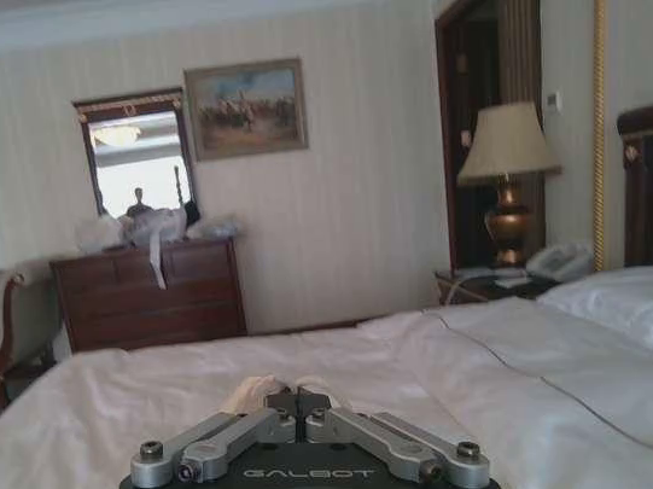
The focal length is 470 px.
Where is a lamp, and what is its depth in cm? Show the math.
Location: (509, 150)
Opposite edges: (489, 229), (531, 102)
Span in pixels = √((531 − 489)² + (229 − 102)²) = 134 px
Physical span ≈ 57.2 cm
Distance from the camera = focal length × physical span / span in pixels = 470 × 57.2 / 134 = 200.6 cm
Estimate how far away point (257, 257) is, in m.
3.535
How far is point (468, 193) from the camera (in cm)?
332.3
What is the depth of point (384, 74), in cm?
332.6
